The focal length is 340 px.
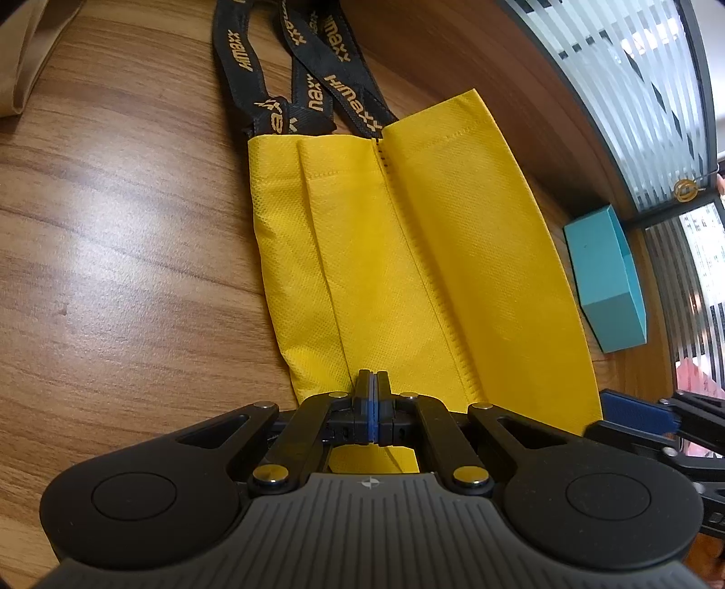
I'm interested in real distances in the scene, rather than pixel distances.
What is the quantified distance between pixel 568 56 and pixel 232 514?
18.67 inches

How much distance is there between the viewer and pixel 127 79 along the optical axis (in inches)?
4.56

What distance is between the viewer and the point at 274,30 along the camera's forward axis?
19.1 cm

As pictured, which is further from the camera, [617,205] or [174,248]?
[617,205]

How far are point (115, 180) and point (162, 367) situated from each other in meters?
0.084

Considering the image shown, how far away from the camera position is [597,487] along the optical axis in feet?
0.154

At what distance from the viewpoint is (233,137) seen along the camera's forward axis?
0.510 feet

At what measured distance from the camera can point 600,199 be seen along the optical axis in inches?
19.12

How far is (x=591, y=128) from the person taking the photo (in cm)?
34.5

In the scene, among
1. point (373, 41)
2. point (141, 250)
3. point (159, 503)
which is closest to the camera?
point (159, 503)

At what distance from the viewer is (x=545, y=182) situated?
0.457m

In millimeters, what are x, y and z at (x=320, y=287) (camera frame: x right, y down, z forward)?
(-21, -6, 151)

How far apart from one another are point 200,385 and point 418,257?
0.129 metres

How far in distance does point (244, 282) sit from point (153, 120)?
9.9cm

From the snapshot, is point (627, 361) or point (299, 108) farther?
point (627, 361)

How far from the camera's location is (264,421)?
82mm

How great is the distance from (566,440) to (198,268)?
0.145 metres

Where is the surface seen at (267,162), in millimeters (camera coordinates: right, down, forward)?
(-48, -66, 146)

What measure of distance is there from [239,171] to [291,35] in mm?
143

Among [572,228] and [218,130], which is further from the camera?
[572,228]

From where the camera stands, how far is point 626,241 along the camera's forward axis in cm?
52.1

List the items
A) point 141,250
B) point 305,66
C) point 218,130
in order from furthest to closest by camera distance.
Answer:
point 305,66 → point 218,130 → point 141,250

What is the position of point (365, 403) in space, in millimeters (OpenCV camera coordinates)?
(0, 33, 103)
